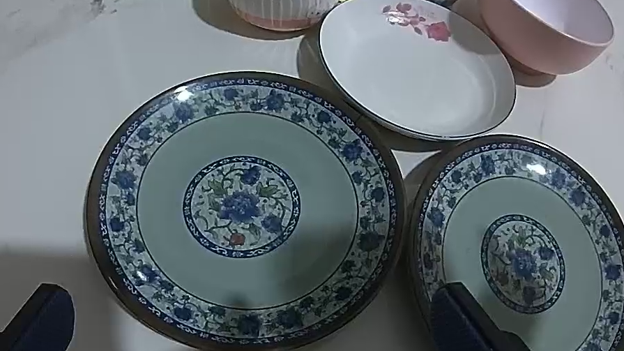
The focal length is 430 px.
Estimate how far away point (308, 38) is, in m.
0.373
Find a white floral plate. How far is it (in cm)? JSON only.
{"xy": [245, 213], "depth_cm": 26.9}
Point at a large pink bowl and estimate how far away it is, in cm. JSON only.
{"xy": [520, 17], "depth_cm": 29.2}
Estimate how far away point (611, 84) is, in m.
0.361
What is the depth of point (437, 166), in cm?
26.8
